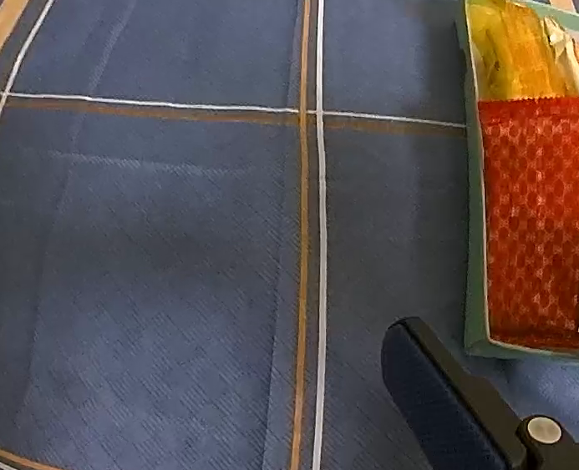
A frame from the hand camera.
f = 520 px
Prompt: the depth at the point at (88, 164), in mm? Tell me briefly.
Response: The camera is 272 mm from the point at (88, 164).

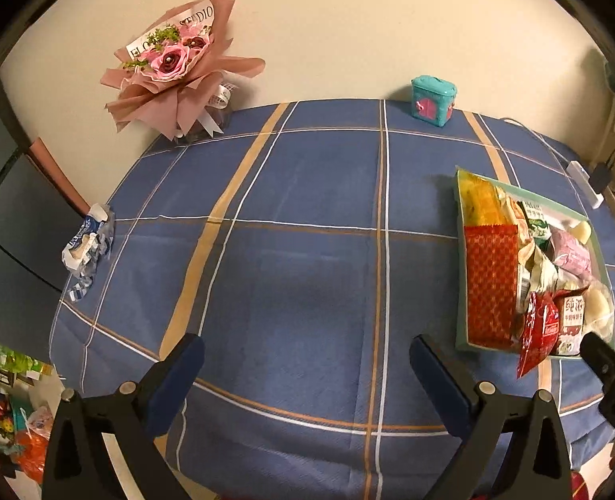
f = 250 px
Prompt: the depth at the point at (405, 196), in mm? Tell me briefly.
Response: The camera is 303 mm from the point at (405, 196).

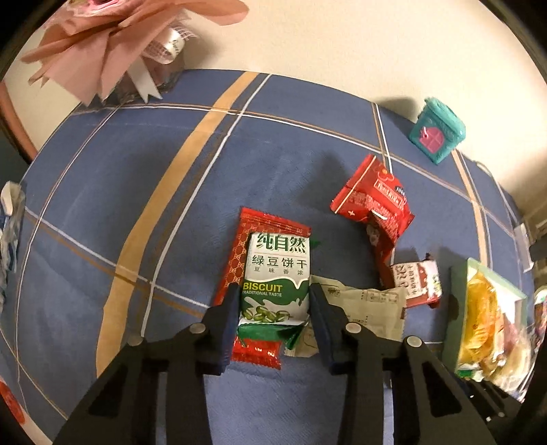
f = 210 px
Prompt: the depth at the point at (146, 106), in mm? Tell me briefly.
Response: The camera is 241 mm from the point at (146, 106).

